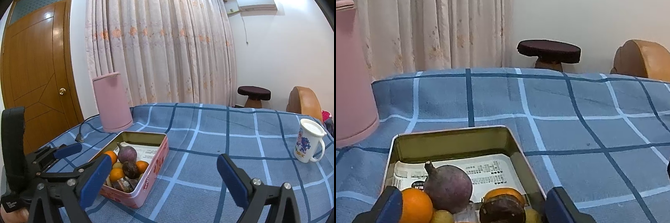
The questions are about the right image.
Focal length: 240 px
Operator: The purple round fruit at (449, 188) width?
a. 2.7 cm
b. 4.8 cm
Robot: b
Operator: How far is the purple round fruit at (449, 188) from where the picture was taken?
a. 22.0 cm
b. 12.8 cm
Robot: a
